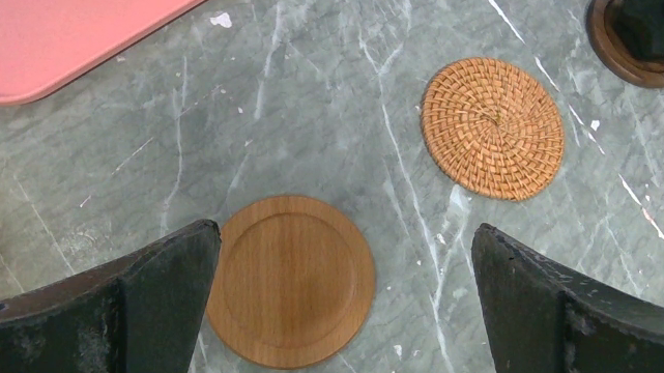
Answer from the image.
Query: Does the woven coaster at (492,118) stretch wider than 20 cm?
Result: No
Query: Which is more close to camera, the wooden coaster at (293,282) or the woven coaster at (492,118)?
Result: The wooden coaster
